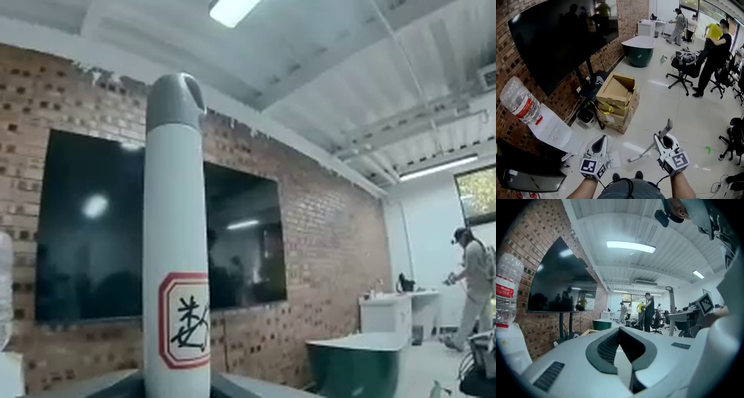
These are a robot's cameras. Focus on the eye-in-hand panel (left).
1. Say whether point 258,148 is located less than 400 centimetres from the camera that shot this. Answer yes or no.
Yes
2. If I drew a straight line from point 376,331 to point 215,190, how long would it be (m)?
3.173
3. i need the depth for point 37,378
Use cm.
73.5
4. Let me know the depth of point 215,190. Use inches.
50.3
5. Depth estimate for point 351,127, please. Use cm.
351.6
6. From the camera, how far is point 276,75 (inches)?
97.8
